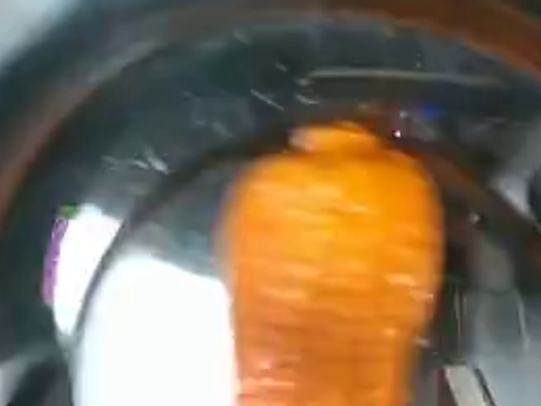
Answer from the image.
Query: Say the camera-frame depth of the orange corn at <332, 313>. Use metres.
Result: 0.170 metres
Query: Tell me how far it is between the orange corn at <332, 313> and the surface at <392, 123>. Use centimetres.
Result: 5.1 centimetres
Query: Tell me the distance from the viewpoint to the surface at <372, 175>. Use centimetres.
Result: 16.8 centimetres
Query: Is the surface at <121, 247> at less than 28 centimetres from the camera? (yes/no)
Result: Yes
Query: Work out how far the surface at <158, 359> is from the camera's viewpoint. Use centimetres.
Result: 20.7 centimetres
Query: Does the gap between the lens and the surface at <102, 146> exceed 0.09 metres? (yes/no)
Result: Yes
